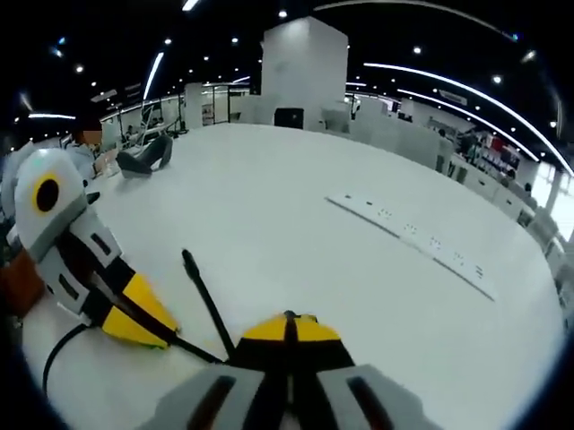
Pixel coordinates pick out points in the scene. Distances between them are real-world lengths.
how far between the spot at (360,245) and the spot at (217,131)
About 1120 millimetres
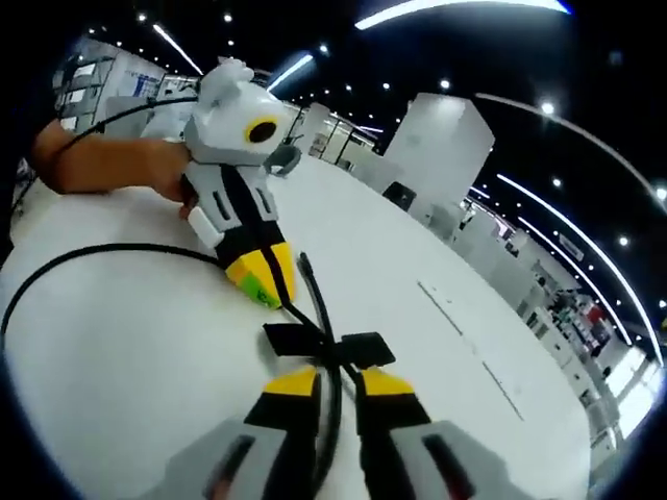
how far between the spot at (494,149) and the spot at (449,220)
About 2631 millimetres
